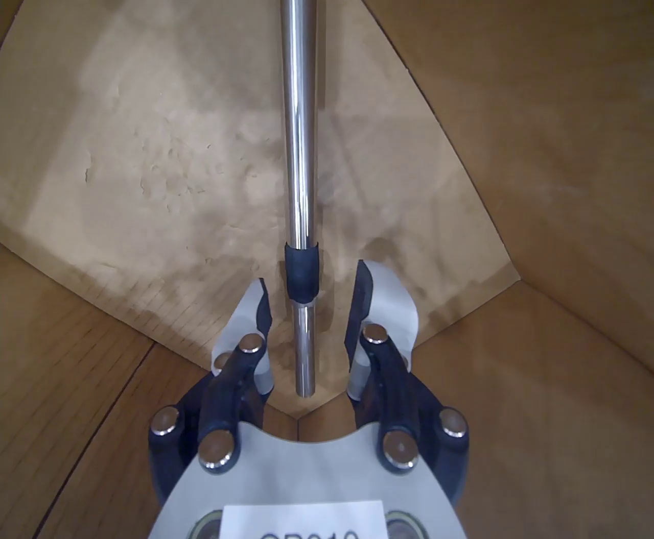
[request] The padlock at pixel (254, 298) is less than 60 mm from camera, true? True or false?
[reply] not in frame
[request] Compute the depth of the spot at (438, 263) in camera coordinates.
[reply] about 174 mm
[request] How far is the spot at (182, 51) from me, looking through this camera?
[reply] about 107 mm
[request] closer to camera: the spot at (321, 335) or the shiny metal rod at pixel (298, 128)?
[reply] the shiny metal rod at pixel (298, 128)
